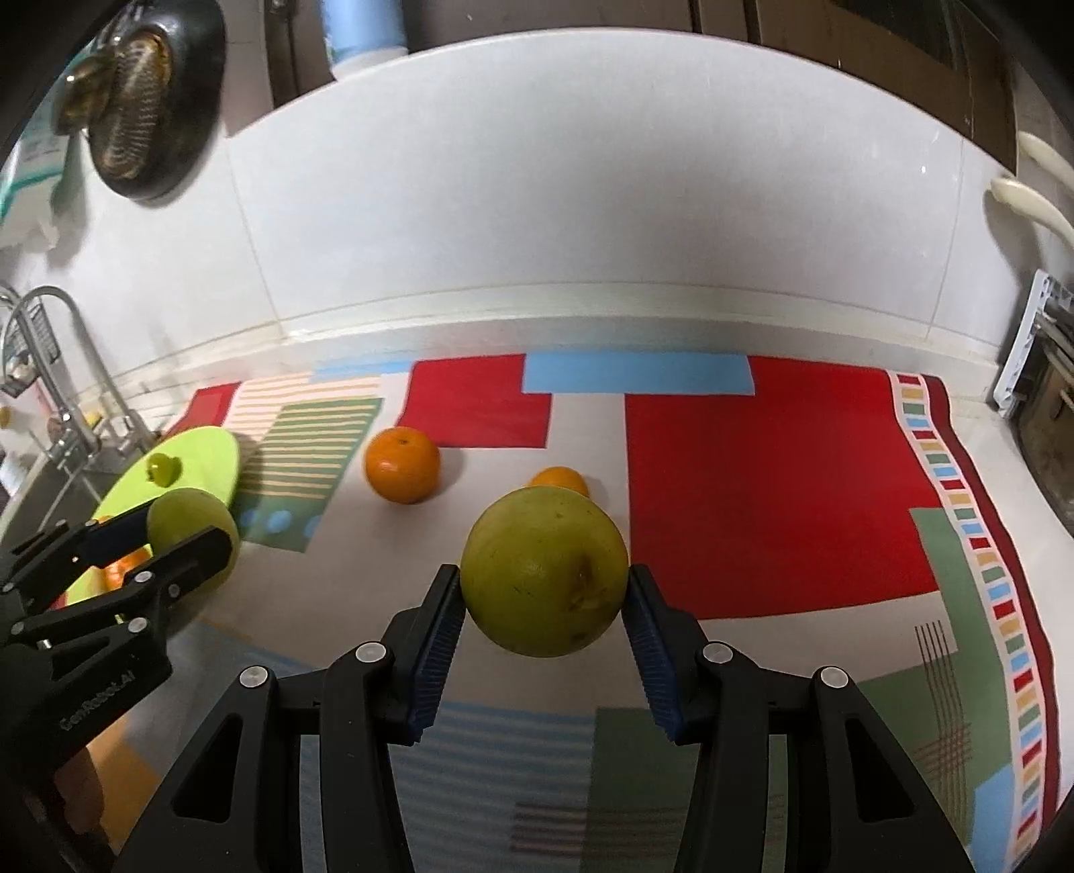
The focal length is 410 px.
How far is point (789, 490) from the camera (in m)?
0.195
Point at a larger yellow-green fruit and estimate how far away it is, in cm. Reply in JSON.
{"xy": [542, 568], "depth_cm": 9.2}
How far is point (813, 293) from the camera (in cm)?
24.3
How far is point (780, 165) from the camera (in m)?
0.184
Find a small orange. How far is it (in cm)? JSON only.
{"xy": [401, 456], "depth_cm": 20.0}
